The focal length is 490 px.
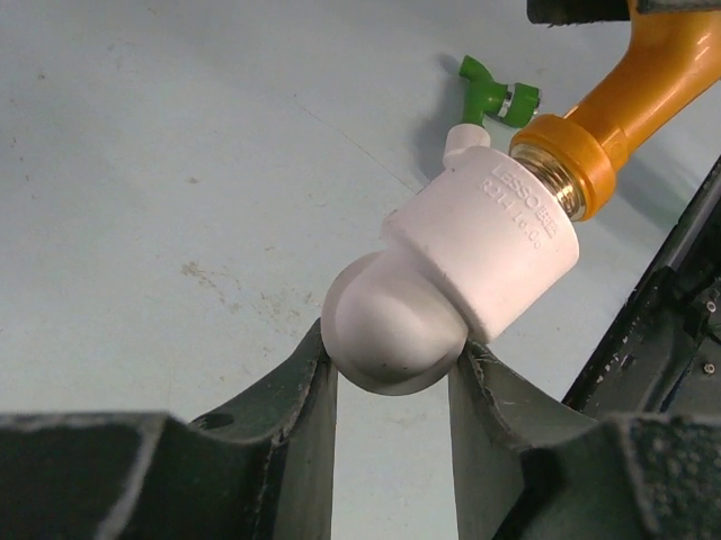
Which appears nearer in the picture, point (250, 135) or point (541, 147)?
point (541, 147)

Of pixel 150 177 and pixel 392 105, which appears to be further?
pixel 392 105

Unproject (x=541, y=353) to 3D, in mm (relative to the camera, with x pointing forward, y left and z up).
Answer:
(378, -146, -68)

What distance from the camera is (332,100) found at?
427 millimetres

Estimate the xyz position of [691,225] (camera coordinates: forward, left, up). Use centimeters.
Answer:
(44.9, -32.8, 4.4)

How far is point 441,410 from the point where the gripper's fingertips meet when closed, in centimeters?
22.0

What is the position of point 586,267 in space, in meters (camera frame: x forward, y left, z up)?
(0.417, -0.203, 0.003)

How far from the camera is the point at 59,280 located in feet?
1.091

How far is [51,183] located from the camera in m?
0.355

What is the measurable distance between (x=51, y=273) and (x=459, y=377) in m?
0.313

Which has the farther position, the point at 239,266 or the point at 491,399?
the point at 239,266

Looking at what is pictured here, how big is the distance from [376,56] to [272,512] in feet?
1.496

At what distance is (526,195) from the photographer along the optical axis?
10.0cm

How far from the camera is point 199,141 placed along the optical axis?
0.388 m

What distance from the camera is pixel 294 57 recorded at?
0.436 metres

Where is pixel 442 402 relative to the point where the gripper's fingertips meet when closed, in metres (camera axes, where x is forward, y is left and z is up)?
(0.201, -0.048, -0.079)

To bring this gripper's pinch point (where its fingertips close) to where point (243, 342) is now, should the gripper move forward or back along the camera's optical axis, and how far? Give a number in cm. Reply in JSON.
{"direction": "forward", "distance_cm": 19.0}

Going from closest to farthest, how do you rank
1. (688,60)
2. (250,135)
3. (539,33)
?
(688,60)
(250,135)
(539,33)

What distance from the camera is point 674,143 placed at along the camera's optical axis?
0.498m

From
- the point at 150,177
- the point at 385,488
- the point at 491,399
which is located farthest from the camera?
the point at 150,177

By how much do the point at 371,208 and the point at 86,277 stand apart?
0.206 metres

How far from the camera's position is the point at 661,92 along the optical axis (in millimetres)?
108

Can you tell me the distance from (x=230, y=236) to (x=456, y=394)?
0.275 m

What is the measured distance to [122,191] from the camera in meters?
0.362

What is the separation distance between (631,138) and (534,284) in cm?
4.4

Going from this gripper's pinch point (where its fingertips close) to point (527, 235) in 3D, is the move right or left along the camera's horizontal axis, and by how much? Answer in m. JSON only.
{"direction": "right", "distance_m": 0.023}

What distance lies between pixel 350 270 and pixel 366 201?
289 millimetres
